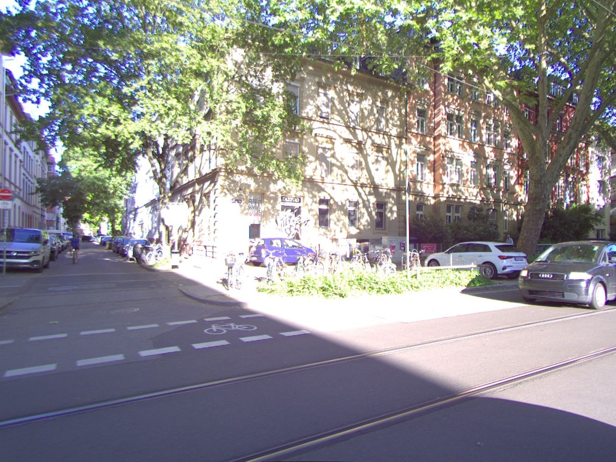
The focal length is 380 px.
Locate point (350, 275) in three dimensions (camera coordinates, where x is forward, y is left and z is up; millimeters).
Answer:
(10961, -1223, -1238)

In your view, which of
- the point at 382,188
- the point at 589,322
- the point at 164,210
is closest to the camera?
the point at 589,322

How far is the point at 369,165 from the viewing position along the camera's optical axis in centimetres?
2693

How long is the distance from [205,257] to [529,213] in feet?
55.9

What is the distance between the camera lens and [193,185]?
25.4 metres

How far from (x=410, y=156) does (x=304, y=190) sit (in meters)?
9.95

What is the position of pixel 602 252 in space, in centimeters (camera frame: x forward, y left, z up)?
(896, -697, -48)

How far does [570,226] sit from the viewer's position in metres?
34.0

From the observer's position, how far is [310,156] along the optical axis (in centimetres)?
2437

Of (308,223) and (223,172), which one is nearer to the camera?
(223,172)

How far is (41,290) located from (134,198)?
47.4m

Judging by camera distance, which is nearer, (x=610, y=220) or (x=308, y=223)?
(x=308, y=223)

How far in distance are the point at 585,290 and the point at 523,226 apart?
30.8 ft

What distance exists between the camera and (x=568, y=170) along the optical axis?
40.4 metres

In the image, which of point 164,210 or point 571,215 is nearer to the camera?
point 164,210

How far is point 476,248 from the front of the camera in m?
15.3

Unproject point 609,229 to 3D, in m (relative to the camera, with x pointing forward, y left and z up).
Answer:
(42.58, -33.89, 0.13)

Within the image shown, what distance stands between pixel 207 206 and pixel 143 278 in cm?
1111

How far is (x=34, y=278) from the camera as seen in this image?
13775 mm

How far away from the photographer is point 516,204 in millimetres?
36248

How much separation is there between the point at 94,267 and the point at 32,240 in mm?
2861

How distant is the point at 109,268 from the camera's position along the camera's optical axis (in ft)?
60.2

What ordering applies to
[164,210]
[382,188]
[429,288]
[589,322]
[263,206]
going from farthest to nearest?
[382,188] → [263,206] → [164,210] → [429,288] → [589,322]
